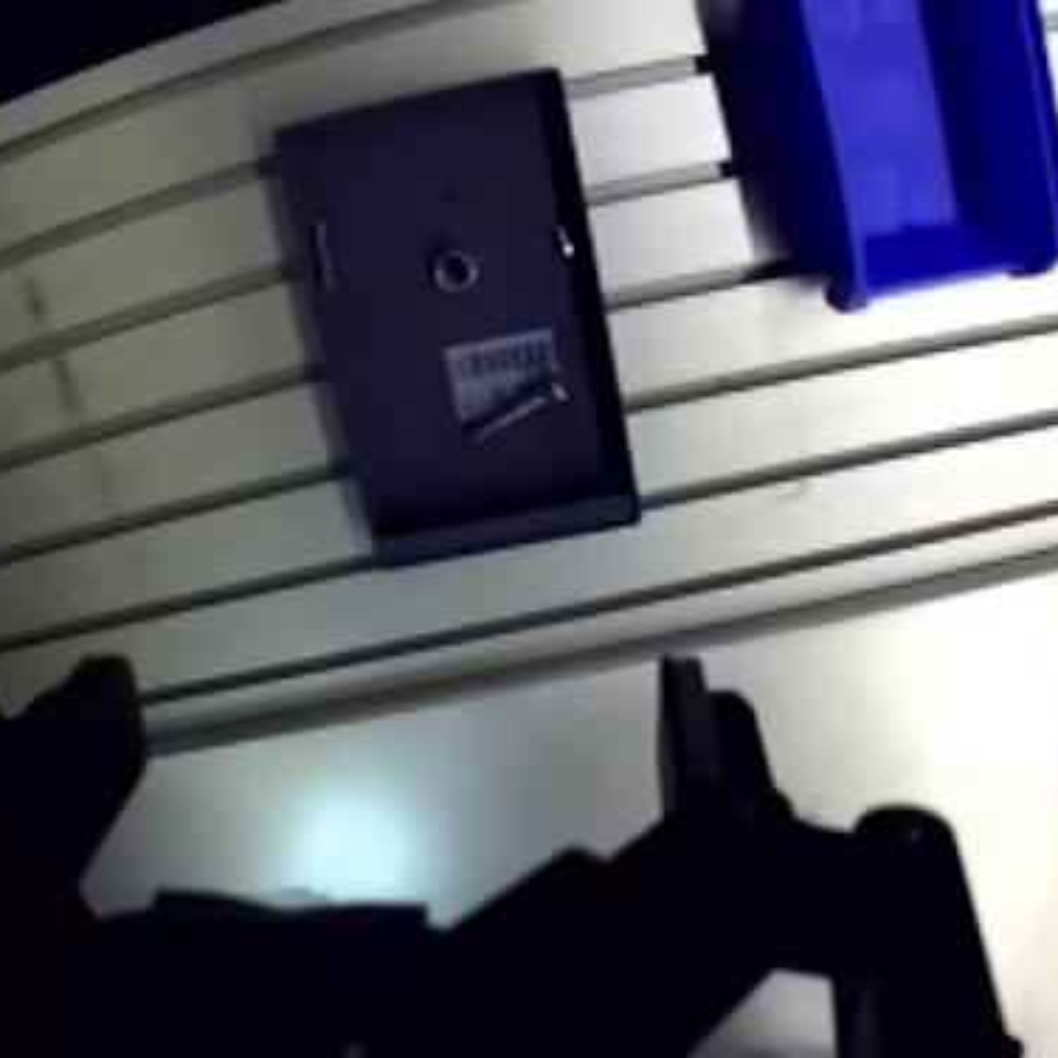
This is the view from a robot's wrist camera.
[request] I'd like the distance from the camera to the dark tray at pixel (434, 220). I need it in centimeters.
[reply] Around 46.3cm
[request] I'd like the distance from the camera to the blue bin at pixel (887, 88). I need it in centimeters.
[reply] Around 44.9cm
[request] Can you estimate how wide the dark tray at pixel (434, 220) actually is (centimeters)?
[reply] Around 12.7cm
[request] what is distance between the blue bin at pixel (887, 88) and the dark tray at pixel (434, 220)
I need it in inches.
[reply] Around 8.5in
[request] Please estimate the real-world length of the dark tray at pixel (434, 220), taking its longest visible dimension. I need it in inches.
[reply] Around 8.2in
